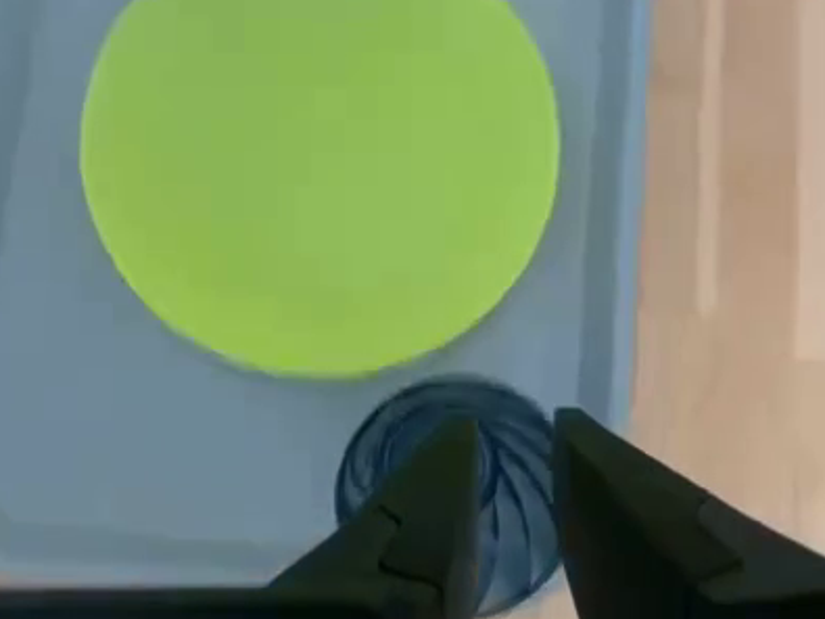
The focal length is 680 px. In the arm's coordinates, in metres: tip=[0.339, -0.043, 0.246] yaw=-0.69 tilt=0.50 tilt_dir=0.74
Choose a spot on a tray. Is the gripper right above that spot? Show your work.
Tray: pixel (122, 463)
Where the gripper would land: (425, 427)
Gap right in the image ~ -0.156 m
Gap up in the image ~ -0.020 m
Image right, in the arm's axes = (cos(yaw), sin(yaw)) = (cos(-0.69), sin(-0.69)) = (0.771, -0.637)
Image up, in the arm's axes = (-sin(yaw), cos(yaw)) = (0.637, 0.771)
Move = gap right * image right + gap up * image up = -0.156 * (0.771, -0.637) + (-0.020) * (0.637, 0.771) = (-0.133, 0.084) m
Goal = tip + move = (0.339, -0.043) + (-0.133, 0.084) = (0.206, 0.041) m
Distance to move = sqrt((-0.133)**2 + 0.084**2) = 0.157 m
Lined up (within 0.02 m)? 0.157 >= 0.02, so no
